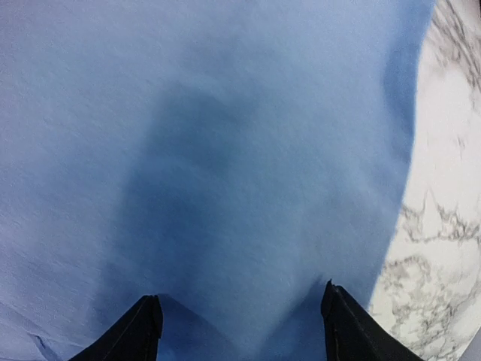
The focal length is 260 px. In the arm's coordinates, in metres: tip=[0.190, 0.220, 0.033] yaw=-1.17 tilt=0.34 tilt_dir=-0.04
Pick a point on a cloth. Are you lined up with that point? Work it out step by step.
Cloth: pixel (206, 153)
Spot straight below the gripper: (230, 285)
Error right in the image ≈ -0.009 m
Error up in the image ≈ 0.059 m
Image right, in the arm's axes = (cos(yaw), sin(yaw)) = (cos(-1.17), sin(-1.17)) = (0.390, -0.921)
Image up, in the arm's axes = (-sin(yaw), cos(yaw)) = (0.921, 0.390)
Move = error right * image right + error up * image up = -0.009 * (0.390, -0.921) + 0.059 * (0.921, 0.390) = (0.051, 0.031) m
New position = tip + move = (0.190, 0.220) + (0.051, 0.031) = (0.241, 0.251) m
Length of the move = sqrt(0.051^2 + 0.031^2) = 0.060 m
Lined up (within 0.02 m)? 0.060 >= 0.02, so no
